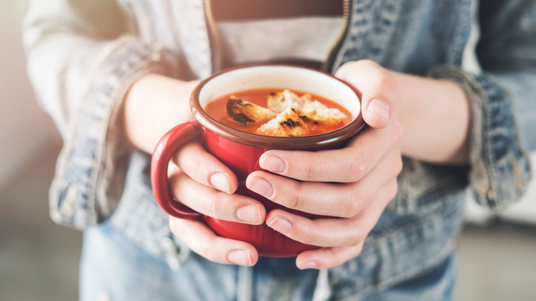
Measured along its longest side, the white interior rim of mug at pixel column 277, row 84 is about 0.096 m.
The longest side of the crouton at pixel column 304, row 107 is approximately 0.044 m.
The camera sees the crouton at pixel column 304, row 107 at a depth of 0.266 m.
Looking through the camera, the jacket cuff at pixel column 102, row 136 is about 0.319 m away.
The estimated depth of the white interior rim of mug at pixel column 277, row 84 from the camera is 0.290 m.
